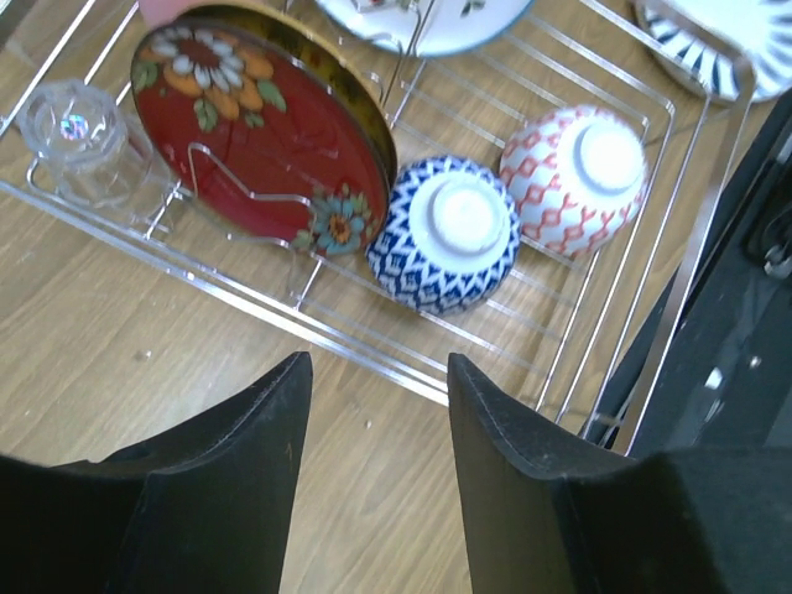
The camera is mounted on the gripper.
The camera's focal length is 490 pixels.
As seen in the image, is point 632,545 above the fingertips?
no
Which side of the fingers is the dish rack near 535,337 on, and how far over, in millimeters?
right: 117 mm
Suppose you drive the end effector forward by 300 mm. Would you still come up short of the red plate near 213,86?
no
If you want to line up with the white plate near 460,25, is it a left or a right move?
right
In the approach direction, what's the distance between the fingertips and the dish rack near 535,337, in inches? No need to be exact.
6 in
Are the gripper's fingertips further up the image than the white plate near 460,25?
no
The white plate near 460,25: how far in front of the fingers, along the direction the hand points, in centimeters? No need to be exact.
29 cm
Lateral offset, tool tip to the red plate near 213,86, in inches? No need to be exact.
left: 4 in
